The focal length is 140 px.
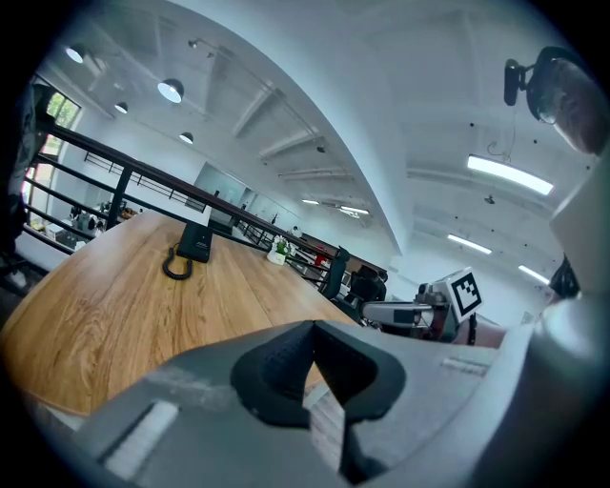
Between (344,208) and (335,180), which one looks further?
(344,208)

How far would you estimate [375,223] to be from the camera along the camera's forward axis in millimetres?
4991

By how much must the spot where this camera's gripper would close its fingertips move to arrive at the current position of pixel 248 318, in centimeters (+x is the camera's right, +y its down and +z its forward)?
(-16.4, 13.9, 23.0)

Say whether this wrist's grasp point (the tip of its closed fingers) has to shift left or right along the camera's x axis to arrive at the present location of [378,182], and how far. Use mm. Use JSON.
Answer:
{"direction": "right", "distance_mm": 1111}

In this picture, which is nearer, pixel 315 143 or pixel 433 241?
pixel 315 143

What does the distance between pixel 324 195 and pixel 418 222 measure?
348.1cm

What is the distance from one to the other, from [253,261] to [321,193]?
17.202 feet

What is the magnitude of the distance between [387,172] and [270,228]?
2.193 meters

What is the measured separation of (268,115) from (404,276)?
6.046m

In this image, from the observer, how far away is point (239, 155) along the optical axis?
469.5 centimetres

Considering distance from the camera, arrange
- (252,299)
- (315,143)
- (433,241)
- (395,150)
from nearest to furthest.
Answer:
(252,299) → (395,150) → (315,143) → (433,241)

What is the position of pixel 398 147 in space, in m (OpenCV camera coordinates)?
(1.695, -1.839, 2.110)

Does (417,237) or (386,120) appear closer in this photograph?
(386,120)

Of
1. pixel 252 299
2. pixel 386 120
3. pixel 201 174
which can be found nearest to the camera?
pixel 252 299

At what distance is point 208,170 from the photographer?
179.71 inches

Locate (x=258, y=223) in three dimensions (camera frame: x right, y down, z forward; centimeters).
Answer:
(-41.8, -19.0, 118.3)

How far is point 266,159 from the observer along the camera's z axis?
4927mm

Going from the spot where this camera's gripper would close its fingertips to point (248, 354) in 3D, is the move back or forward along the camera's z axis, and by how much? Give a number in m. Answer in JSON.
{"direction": "back", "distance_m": 0.052}

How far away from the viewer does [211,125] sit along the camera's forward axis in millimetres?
3587

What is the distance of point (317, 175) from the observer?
4.277 meters

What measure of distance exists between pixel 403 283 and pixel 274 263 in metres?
4.489

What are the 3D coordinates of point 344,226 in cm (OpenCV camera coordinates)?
(156.3, -82.5, 598.5)

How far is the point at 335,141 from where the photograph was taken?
1.403 meters

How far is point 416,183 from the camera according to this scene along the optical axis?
273.1 cm

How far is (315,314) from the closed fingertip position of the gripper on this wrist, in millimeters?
507

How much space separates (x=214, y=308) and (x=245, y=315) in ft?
0.269

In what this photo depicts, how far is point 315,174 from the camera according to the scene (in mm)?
4314
